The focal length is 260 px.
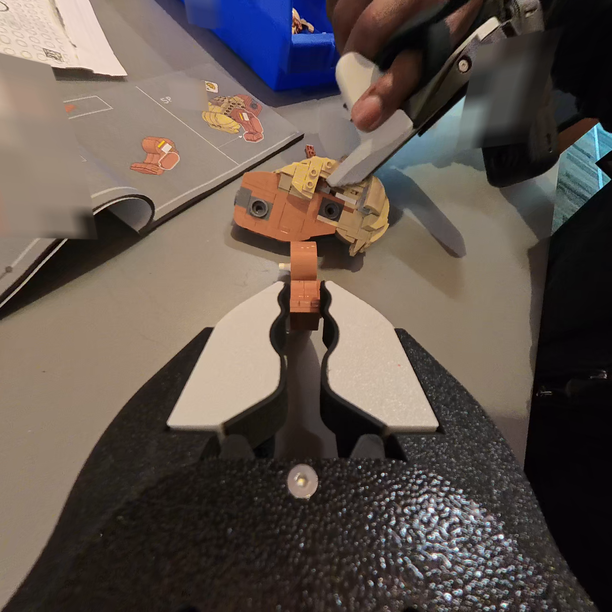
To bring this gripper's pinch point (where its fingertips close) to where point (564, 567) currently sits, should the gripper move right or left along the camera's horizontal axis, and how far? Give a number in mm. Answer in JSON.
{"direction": "right", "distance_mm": 44}

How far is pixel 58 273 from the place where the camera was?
14.6cm

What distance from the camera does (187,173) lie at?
199 mm

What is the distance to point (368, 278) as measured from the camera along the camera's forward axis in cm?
21.2

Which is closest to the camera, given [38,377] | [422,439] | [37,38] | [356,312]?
[422,439]

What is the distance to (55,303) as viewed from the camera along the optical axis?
0.14m

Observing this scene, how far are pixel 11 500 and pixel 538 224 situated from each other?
51.2 centimetres

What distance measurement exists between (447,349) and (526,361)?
0.08 metres

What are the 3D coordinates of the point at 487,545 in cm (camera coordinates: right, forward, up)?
(2.9, 4.1, -3.9)

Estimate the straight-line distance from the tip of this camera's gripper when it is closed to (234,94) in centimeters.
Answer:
24.7

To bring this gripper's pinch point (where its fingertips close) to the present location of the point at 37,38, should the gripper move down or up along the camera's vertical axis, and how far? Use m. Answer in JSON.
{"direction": "up", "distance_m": 0.207}

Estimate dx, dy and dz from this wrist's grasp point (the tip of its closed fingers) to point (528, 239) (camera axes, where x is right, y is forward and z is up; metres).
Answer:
(0.268, 0.166, 0.069)

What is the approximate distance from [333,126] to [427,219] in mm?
153

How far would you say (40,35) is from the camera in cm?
21.2

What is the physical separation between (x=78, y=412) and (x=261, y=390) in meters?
0.11

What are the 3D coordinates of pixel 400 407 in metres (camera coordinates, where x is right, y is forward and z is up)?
(0.025, 0.067, -0.026)

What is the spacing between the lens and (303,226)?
185 millimetres

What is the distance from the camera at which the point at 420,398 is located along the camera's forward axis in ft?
0.23

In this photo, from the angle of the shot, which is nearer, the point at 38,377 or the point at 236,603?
the point at 236,603

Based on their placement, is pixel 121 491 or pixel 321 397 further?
pixel 321 397

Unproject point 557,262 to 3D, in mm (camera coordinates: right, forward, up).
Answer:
(275, 281, 48)

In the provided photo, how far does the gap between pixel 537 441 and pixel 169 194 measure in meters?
0.32

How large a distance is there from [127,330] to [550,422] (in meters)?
0.29

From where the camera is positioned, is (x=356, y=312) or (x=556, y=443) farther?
(x=556, y=443)

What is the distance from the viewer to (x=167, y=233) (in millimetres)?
176

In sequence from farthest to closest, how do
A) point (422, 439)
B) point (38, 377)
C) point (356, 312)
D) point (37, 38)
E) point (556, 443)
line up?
point (37, 38) > point (556, 443) > point (38, 377) > point (356, 312) > point (422, 439)

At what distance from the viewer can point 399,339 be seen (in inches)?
3.51
